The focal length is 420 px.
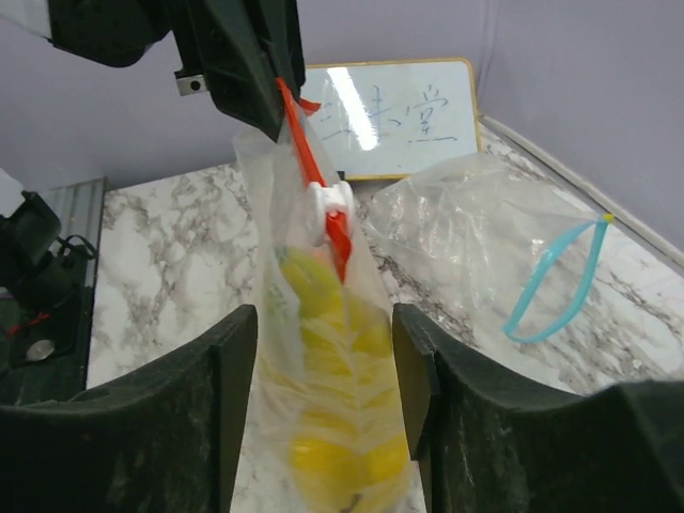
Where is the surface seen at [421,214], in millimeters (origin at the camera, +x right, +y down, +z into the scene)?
(90, -51, 487)

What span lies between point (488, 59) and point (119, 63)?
2.383 ft

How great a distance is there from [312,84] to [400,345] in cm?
65.7

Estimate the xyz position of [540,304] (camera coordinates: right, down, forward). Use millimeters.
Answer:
(234, 54, 500)

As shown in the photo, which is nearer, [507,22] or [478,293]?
[478,293]

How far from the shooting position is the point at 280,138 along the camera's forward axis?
20.3 centimetres

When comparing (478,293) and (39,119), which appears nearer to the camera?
(478,293)

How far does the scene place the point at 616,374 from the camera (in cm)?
42.8

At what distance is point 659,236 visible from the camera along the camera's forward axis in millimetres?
567

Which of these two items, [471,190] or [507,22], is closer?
[471,190]

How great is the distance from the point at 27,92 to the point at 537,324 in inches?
31.02

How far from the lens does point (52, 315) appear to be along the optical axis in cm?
52.2

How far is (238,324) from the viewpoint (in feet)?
0.397

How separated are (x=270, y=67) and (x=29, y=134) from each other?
2.200 feet

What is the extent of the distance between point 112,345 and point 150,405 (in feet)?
1.636

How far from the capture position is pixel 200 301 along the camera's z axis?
0.535 m

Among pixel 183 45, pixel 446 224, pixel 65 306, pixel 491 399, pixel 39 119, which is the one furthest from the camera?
pixel 39 119

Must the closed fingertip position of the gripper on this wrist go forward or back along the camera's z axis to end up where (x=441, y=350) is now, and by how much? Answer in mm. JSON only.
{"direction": "back", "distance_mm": 52}

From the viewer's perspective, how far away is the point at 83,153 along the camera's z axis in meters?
0.717

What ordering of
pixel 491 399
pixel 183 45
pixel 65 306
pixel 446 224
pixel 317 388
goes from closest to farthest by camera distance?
1. pixel 491 399
2. pixel 317 388
3. pixel 183 45
4. pixel 446 224
5. pixel 65 306

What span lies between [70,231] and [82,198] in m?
0.088

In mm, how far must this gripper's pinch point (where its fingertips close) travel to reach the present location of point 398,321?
28

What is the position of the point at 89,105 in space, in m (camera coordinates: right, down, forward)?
(-0.410, -0.246, 0.669)

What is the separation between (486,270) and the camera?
0.484 m

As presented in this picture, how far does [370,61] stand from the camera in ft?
2.509

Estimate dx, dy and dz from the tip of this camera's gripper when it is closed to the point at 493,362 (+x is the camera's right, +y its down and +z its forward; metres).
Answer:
(0.039, 0.004, -0.058)

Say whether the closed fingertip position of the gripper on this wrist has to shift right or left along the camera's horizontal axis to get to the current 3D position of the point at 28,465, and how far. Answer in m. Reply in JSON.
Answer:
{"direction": "left", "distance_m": 0.026}
